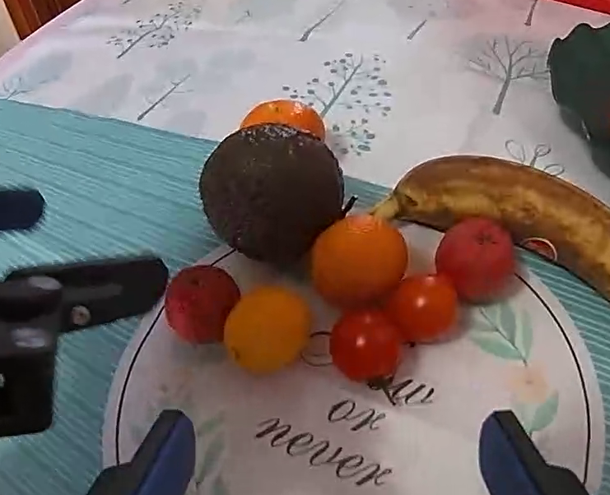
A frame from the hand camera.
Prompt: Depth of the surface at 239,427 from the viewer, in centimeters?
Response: The camera is 18.7 cm from the surface at 239,427.

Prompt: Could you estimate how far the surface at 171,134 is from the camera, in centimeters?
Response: It's about 31.9 cm away.

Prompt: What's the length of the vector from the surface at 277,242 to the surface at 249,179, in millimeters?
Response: Estimated: 28 mm.

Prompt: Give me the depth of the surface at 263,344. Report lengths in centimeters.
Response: Around 18.3 cm.

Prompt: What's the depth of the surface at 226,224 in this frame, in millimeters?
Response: I'd estimate 211 mm.

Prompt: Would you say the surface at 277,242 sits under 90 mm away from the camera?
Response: No

